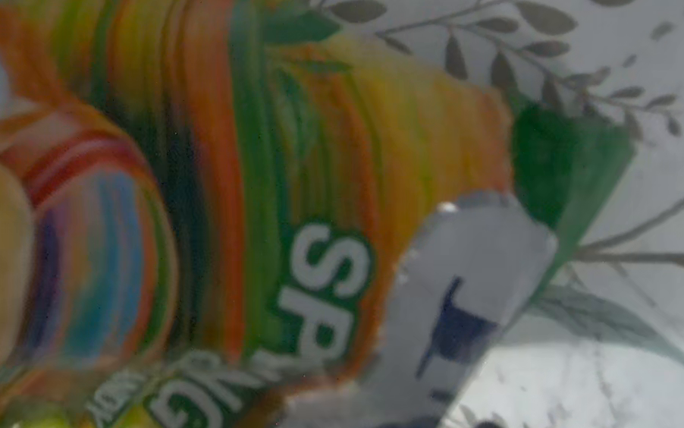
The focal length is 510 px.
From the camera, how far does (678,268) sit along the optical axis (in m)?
0.12

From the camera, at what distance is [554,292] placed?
0.12 m

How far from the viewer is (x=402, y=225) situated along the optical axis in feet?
0.23

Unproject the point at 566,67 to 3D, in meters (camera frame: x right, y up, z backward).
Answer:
(0.040, 0.026, -0.107)

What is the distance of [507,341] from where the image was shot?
12.1cm

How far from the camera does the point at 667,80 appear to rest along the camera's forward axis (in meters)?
0.11

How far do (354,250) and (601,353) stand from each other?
0.08 metres

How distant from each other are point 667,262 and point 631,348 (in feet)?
0.06

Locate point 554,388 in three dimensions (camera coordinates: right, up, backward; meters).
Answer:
(0.042, -0.033, -0.125)

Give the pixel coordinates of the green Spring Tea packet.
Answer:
(221, 265)

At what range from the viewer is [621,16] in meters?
0.11

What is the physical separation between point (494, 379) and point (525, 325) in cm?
1.3

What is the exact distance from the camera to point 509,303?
7.9 centimetres

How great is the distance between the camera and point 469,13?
0.10 m
